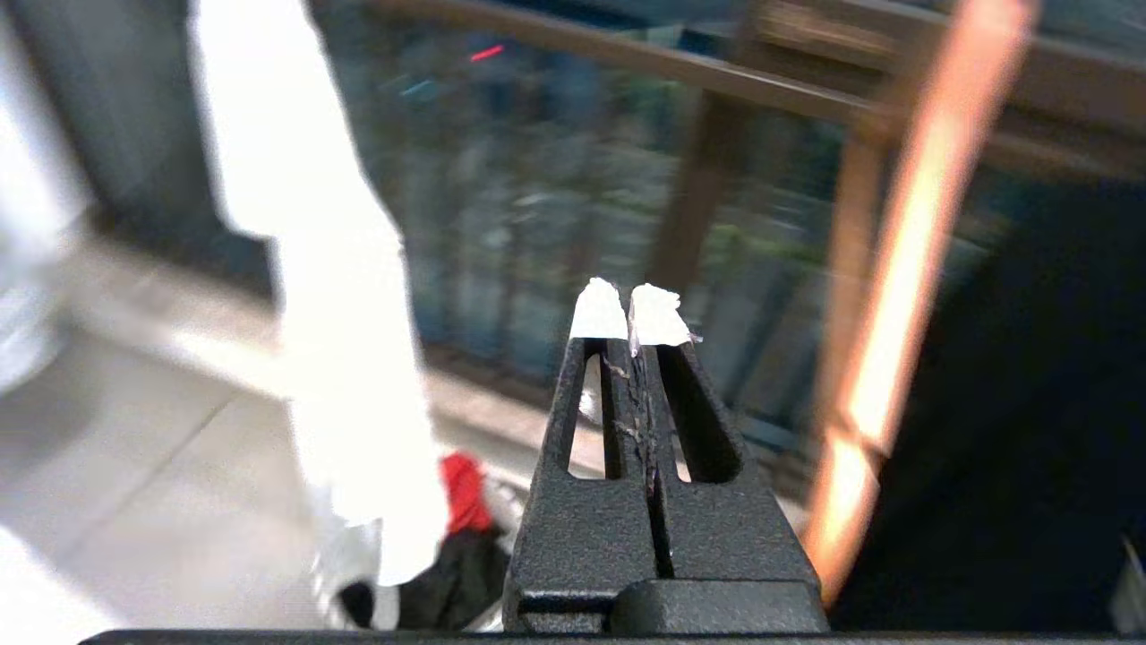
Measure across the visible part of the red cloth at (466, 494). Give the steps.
Physical size ≈ 13.7 cm
Edge pixels: (462, 454), (470, 528)
Apparent size = sqrt((470 - 462)^2 + (528 - 454)^2) = 74 px
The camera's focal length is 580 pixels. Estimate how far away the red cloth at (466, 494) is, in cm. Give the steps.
Depth = focal length * physical size / apparent size = 580 * 13.7 / 74 = 107.4 cm
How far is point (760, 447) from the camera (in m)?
1.155
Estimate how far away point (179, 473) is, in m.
1.372
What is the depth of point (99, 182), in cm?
141.2
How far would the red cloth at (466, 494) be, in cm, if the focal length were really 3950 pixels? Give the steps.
Depth = focal length * physical size / apparent size = 3950 * 13.7 / 74 = 731.3 cm
